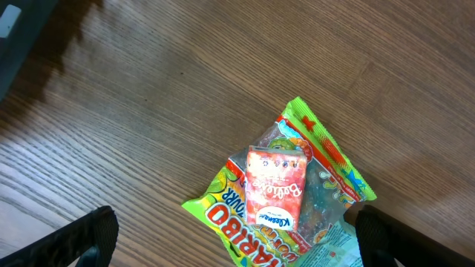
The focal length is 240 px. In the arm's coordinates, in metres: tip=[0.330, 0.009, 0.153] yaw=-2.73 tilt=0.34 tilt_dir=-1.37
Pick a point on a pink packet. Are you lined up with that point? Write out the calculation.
Pink packet: at (274, 185)
Where the gripper would land: (226, 145)
Error right in the image ≈ 0.041 m
Error up in the image ≈ -0.024 m
Image right, in the arm's axes = (cos(yaw), sin(yaw)) = (cos(-2.73), sin(-2.73)) = (-0.916, -0.400)
Image up, in the arm's axes = (-sin(yaw), cos(yaw)) = (0.400, -0.916)
Move = error right * image right + error up * image up = 0.041 * (-0.916, -0.400) + (-0.024) * (0.400, -0.916) = (-0.047, 0.006) m
New position = tip + move = (0.330, 0.009) + (-0.047, 0.006) = (0.283, 0.015) m
Distance to move = sqrt((-0.047)^2 + 0.006^2) = 0.047 m
Lined up (within 0.02 m)? 0.047 >= 0.02, so no
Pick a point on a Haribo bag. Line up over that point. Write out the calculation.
Haribo bag: at (222, 218)
Where the gripper would land: (226, 145)
Error right in the image ≈ -0.005 m
Error up in the image ≈ -0.069 m
Image right, in the arm's axes = (cos(yaw), sin(yaw)) = (cos(-2.73), sin(-2.73)) = (-0.916, -0.400)
Image up, in the arm's axes = (-sin(yaw), cos(yaw)) = (0.400, -0.916)
Move = error right * image right + error up * image up = -0.005 * (-0.916, -0.400) + (-0.069) * (0.400, -0.916) = (-0.023, 0.065) m
New position = tip + move = (0.330, 0.009) + (-0.023, 0.065) = (0.307, 0.074) m
Distance to move = sqrt((-0.023)^2 + 0.065^2) = 0.069 m
Lined up before moving (within 0.02 m)? 0.069 >= 0.02, so no
